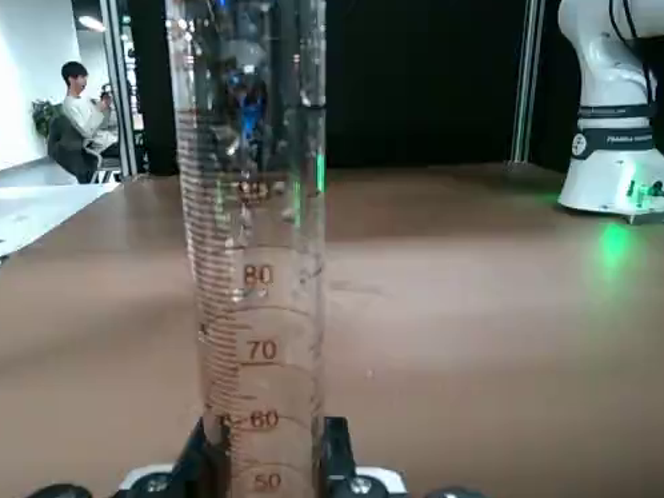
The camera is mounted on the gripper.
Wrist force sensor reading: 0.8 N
1. The graduated cylinder at (x=259, y=347) is it farther from camera than the counter at (x=447, y=307)?
no
2. In this photo, does pixel (x=394, y=194) lie less than 200 cm from the point the shot was taken from?
yes
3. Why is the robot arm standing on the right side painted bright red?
The robot arm on the right isn't red; it is mostly white with dark bands.
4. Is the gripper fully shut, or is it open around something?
Open around a clear cylinder
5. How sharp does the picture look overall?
The picture is somewhat soft and grainy, though the larger printed numbers can still be read.
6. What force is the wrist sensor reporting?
0.8 N
